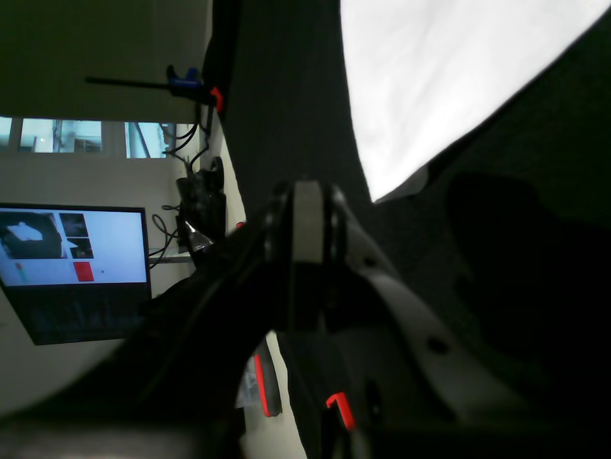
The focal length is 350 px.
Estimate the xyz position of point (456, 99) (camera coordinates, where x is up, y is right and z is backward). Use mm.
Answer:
(61, 71, -163)

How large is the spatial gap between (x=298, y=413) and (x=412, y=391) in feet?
1.264

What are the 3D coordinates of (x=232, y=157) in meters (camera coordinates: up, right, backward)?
(0.129, -0.130, -0.618)

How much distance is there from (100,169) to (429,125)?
2.746 metres

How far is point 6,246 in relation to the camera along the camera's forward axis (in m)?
0.945

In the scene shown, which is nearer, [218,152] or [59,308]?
[218,152]

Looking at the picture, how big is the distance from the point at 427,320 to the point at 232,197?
61.6cm

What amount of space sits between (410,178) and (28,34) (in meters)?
0.812

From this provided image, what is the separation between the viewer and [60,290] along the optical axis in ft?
3.671

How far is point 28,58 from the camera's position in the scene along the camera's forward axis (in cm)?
67.5

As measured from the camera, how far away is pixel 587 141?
4.90 inches

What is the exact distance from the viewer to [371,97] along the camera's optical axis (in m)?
0.216

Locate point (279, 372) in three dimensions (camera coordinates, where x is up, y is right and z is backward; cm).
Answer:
(-20.1, -3.7, -48.3)

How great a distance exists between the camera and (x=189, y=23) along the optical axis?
2.310 ft

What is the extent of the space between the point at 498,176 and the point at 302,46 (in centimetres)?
24.3

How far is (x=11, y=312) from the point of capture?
67.61 inches

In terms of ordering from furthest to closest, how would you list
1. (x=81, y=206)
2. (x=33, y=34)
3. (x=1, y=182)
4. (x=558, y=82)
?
(x=1, y=182), (x=81, y=206), (x=33, y=34), (x=558, y=82)

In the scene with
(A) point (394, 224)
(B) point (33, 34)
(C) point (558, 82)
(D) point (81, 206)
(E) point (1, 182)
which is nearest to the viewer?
(C) point (558, 82)

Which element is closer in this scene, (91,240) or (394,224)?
(394,224)

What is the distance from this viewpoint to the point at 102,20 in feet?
2.167

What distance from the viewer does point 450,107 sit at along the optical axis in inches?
6.54

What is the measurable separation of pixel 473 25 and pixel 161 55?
753mm

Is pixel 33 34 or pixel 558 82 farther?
pixel 33 34
